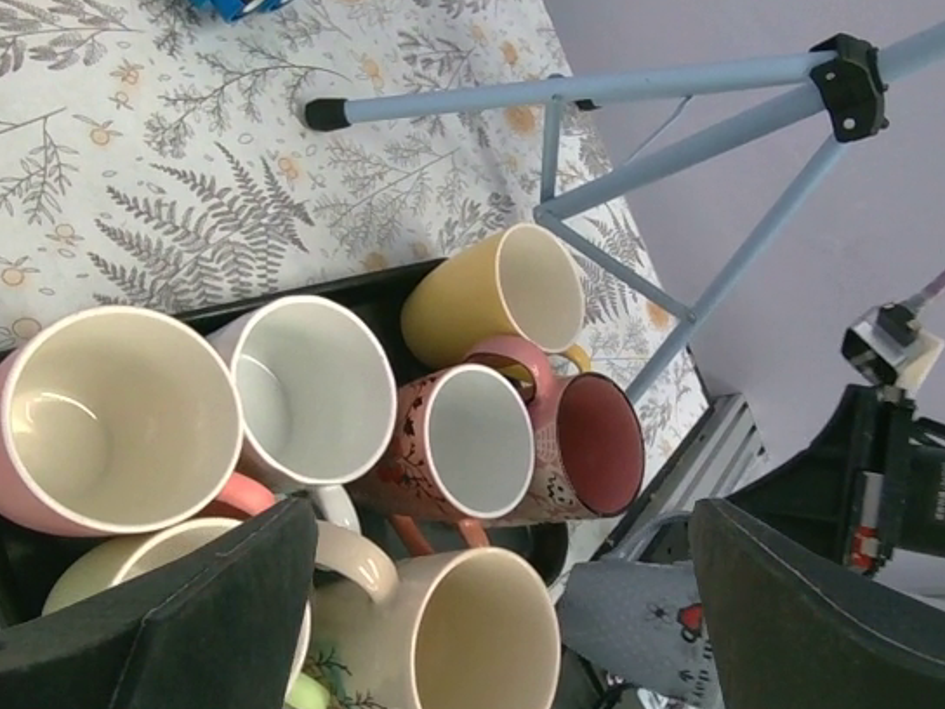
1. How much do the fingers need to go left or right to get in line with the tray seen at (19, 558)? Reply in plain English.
21.1cm to the left.
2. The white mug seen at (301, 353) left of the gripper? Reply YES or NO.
YES
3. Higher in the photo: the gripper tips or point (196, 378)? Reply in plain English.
Point (196, 378) is higher in the photo.
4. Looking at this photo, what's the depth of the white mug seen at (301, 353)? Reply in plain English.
It's 39.0cm away.
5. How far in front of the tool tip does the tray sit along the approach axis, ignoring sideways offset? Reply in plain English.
Around 7.2cm to go.
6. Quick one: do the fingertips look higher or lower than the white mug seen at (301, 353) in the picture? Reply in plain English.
The fingertips are lower in the picture.
